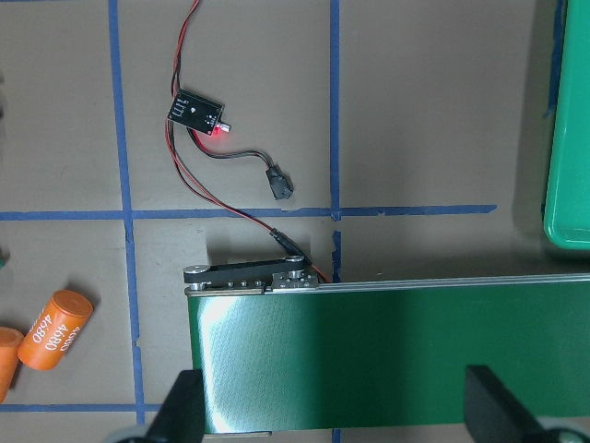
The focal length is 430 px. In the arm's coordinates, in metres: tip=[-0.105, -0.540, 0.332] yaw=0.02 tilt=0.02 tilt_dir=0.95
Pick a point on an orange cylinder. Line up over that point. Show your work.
Orange cylinder: at (64, 316)
Where the gripper would land: (306, 244)
Gap right in the picture ~ -0.265 m
Gap up in the picture ~ -0.068 m
Picture right, in the arm's axes = (cos(yaw), sin(yaw)) = (cos(0.02), sin(0.02)) = (1.000, 0.020)
Picture up, in the arm's axes = (-sin(yaw), cos(yaw)) = (-0.020, 1.000)
Move = gap right * picture right + gap up * picture up = -0.265 * (1.000, 0.020) + (-0.068) * (-0.020, 1.000) = (-0.264, -0.073) m
Goal = tip + move = (-0.105, -0.540) + (-0.264, -0.073) = (-0.369, -0.613) m
Length of the move = sqrt((-0.264)**2 + (-0.073)**2) = 0.274 m
Already lined up (within 0.02 m)? 0.274 >= 0.02, so no
